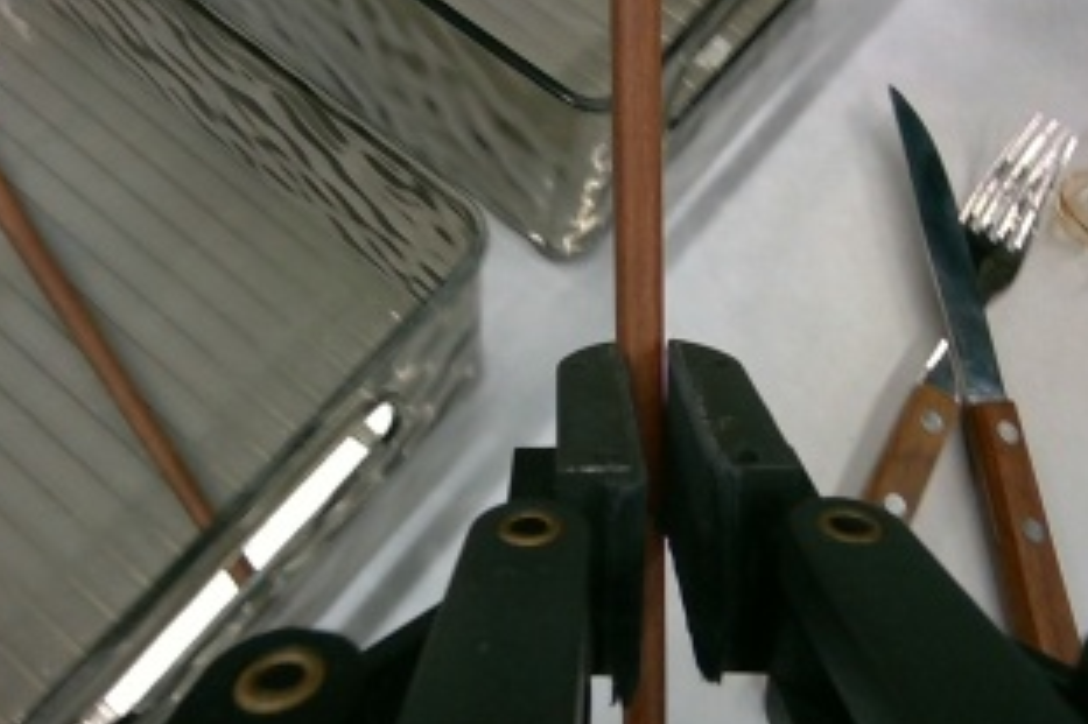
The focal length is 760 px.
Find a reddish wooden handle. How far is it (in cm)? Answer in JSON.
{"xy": [1037, 603], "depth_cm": 19.8}
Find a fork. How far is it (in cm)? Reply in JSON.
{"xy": [998, 211], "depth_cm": 25.2}
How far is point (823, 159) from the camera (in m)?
0.254
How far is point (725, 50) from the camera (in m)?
0.224
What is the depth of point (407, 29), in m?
0.179
